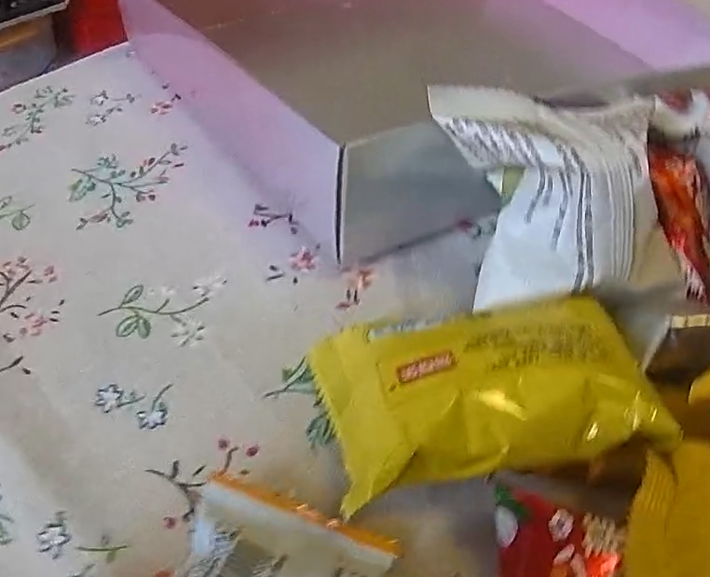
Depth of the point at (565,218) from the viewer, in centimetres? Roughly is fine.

I'd say 19 cm.

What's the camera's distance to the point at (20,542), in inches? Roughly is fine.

Looks like 6 in.

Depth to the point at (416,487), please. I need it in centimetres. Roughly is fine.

Maybe 18 cm.

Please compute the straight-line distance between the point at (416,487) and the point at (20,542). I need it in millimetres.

Straight line: 106 mm.

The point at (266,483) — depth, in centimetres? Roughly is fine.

18 cm.

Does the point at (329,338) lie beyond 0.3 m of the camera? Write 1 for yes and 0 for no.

0

